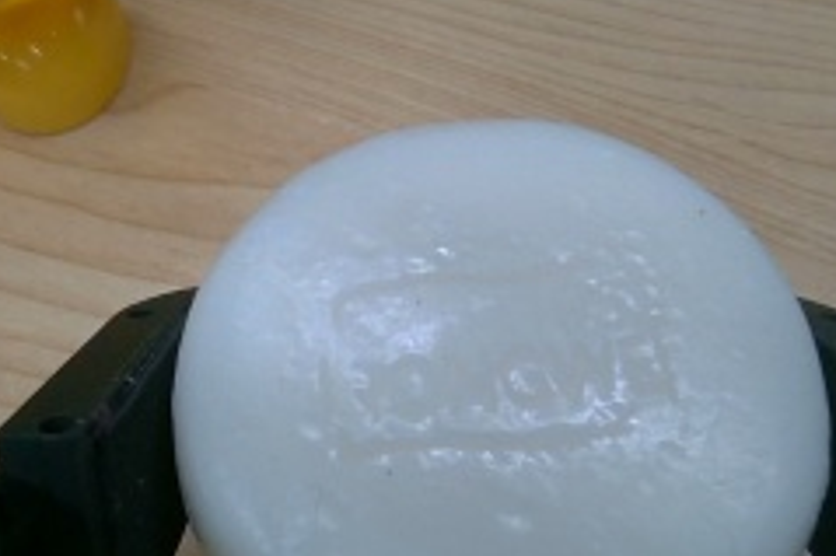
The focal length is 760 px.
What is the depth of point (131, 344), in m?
0.080
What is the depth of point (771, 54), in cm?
15.4
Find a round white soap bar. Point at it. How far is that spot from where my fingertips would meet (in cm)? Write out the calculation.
Where the fingertips would meet: pixel (471, 355), depth ≈ 11.2 cm
Round white soap bar: pixel (505, 417), depth ≈ 6.8 cm
Ahead = object depth − fingertip depth = 6.8 − 11.2 = -4.4 cm
Right of the fingertips ≈ 0.0 cm
Down from the fingertips ≈ 0.3 cm
Straight-line distance = √(ahead² + right² + down²) = √((-4.4)² + 0.0² + 0.3²) = 4.4 cm
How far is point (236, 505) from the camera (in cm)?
6.8
